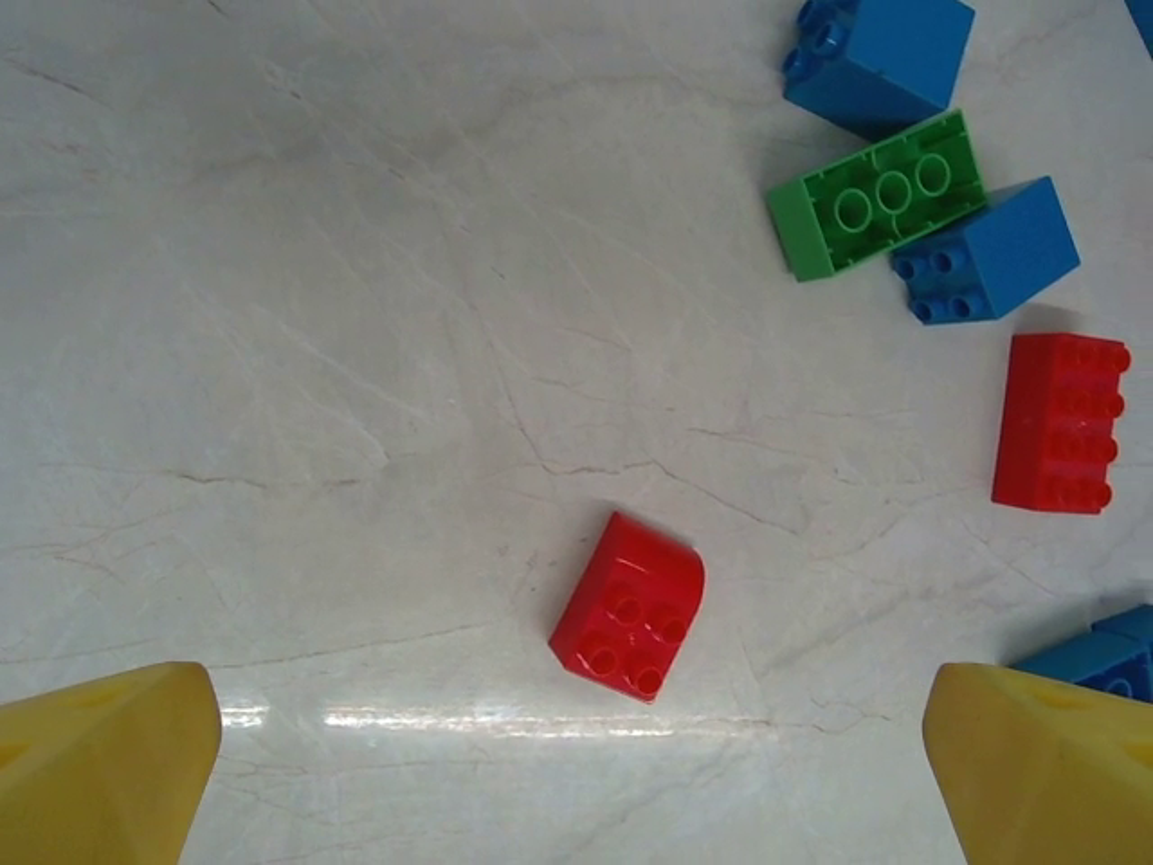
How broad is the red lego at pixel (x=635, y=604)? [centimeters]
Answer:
Around 3.5 cm
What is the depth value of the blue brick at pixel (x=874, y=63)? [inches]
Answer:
Around 7.9 in
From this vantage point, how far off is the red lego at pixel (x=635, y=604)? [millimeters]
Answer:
Around 206 mm
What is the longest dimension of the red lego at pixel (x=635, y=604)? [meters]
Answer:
Around 0.049 m
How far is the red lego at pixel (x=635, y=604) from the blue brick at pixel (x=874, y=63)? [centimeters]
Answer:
Around 17.1 cm
